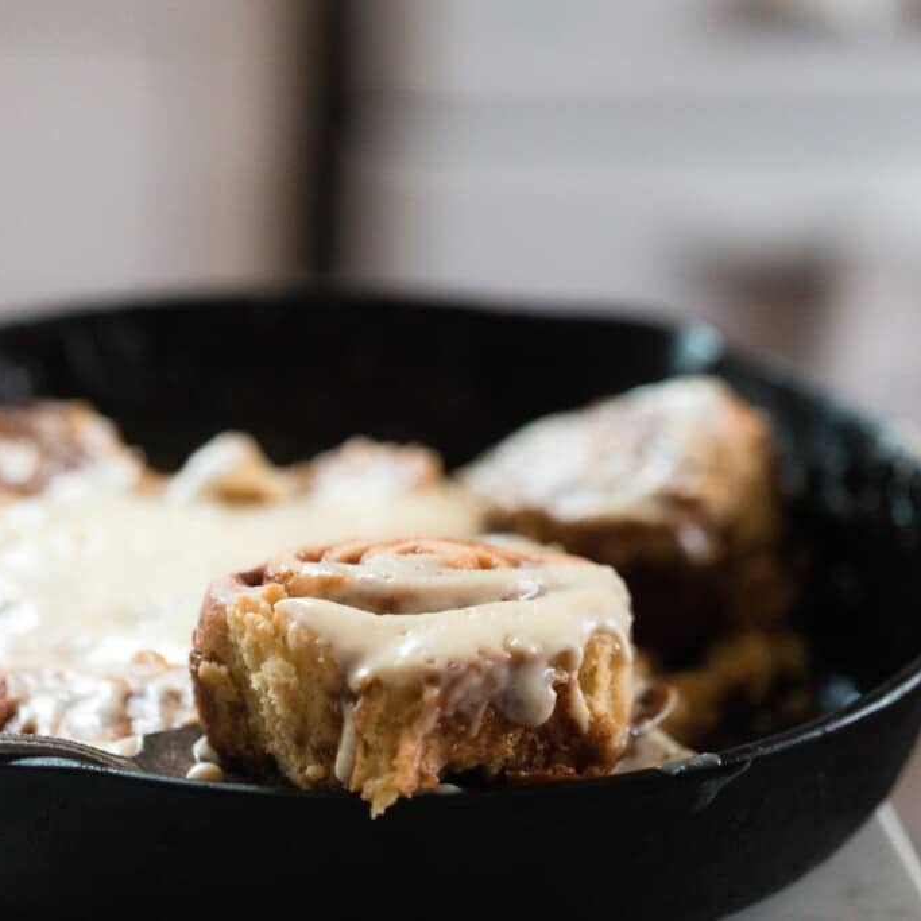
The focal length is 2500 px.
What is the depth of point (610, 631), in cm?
46.5
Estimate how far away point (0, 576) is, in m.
0.57
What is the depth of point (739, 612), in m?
0.64
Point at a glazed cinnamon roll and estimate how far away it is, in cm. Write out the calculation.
Location: (414, 668)
Edges: (192, 668), (630, 664)
Apparent span = √((630 − 192)² + (668 − 664)²) = 438 px
True span ≈ 8.0 cm
Depth = focal length × true span ÷ apparent span = 2500 × 8.0 ÷ 438 = 45.7 cm
